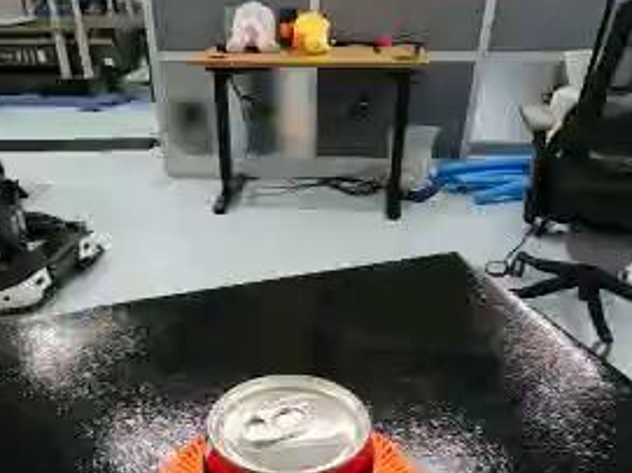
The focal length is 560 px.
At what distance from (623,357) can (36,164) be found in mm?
3486

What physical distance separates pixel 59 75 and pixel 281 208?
11.152 feet

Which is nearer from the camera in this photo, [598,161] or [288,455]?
[288,455]

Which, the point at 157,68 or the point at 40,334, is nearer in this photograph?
the point at 40,334

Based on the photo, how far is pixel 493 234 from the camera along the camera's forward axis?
8.919 feet

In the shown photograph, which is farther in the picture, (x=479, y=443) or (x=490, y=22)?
(x=490, y=22)

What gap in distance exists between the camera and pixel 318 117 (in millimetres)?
3247

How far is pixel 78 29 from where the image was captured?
5.116 m

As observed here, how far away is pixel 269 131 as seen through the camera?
3.312 m

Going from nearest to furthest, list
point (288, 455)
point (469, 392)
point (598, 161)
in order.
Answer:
1. point (288, 455)
2. point (469, 392)
3. point (598, 161)

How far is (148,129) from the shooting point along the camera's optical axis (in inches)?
175.57

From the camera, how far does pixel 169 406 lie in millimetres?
342

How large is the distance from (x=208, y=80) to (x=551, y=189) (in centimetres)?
204.8

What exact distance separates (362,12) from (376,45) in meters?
0.183

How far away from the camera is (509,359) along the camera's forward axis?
0.401m

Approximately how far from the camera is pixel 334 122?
3.243 m

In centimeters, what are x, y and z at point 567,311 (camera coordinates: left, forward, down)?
(-91.5, 207.6, 27.9)

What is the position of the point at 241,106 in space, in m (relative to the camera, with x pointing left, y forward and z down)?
(0.413, 3.261, -0.681)

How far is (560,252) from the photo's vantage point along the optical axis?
2.460m

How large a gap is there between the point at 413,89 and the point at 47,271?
6.716 feet

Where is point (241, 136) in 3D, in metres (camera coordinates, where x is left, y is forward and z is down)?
(0.424, 3.318, -0.535)

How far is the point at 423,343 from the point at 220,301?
0.562 feet

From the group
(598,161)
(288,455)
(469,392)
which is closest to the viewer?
(288,455)
